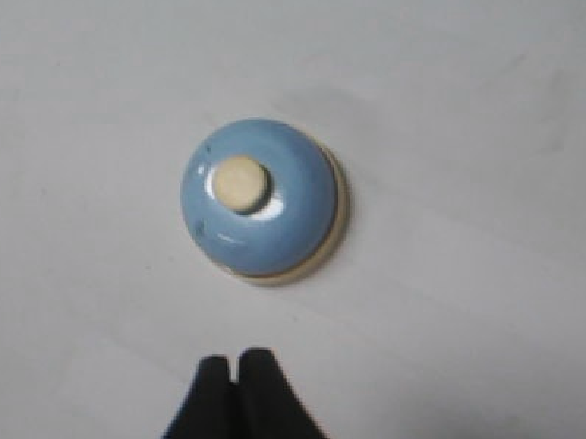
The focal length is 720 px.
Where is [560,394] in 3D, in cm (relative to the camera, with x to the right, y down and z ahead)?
(9.2, 6.1, 26.1)

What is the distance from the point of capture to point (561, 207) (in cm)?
27.2

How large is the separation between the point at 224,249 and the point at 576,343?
12.7 cm

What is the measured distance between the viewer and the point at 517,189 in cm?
27.6

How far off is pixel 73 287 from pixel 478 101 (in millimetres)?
181

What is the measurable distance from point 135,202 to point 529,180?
0.515 ft

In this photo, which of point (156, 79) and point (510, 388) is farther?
point (156, 79)

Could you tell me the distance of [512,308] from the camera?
0.269m

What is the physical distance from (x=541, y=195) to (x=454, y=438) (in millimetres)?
93

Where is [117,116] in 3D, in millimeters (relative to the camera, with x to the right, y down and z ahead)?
(-77, -46, 313)

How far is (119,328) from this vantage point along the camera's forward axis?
11.64 inches

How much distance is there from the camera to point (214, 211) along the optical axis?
25.7 cm

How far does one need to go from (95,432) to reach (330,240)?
124 millimetres

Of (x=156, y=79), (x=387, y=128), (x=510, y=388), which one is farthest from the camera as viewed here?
(x=156, y=79)

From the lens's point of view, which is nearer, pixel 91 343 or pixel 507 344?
pixel 507 344

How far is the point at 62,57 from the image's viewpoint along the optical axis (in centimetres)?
32.4

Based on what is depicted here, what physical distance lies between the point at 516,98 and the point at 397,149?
0.047 meters

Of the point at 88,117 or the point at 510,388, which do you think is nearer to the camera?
the point at 510,388

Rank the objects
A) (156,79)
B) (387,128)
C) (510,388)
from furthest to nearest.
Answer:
(156,79) → (387,128) → (510,388)

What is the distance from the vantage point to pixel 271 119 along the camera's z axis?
27.4 centimetres

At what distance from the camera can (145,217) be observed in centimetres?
30.2

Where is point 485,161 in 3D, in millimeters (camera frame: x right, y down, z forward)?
(72, -22, 280)

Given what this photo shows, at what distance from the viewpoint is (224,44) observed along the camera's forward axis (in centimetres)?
30.9
